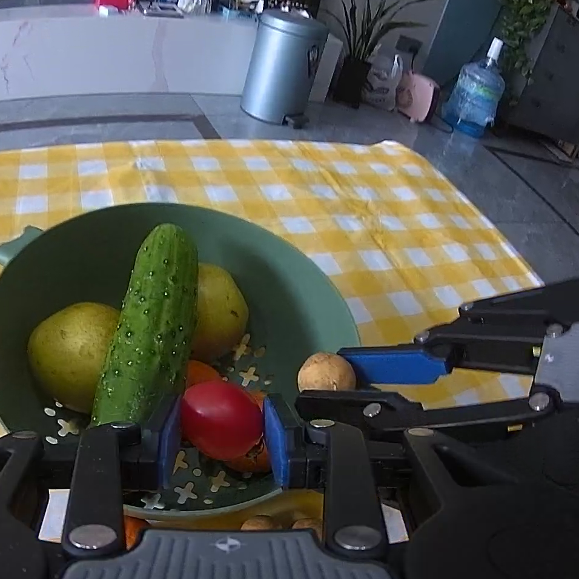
breadth of the red tomato at [219, 416]: 0.03 m
closer to viewer the red tomato at [219, 416] vs the small round brown fruit at [323, 370]: the red tomato
proximity winner the green bowl vs the bumpy green cucumber: the bumpy green cucumber
